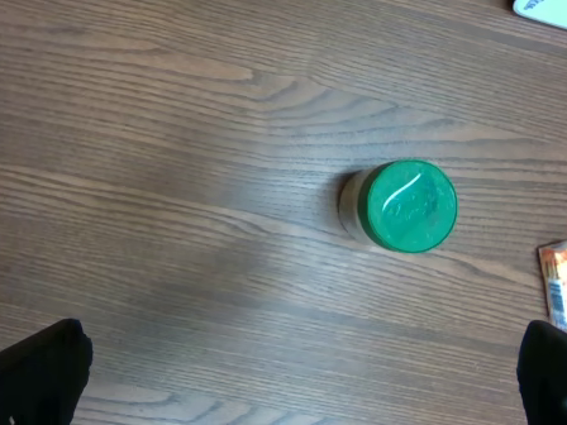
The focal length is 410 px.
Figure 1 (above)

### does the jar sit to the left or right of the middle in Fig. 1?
right

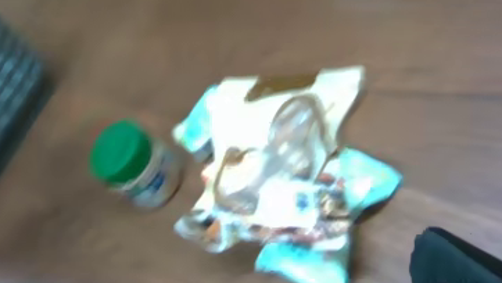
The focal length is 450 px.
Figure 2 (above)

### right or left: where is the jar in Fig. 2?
left

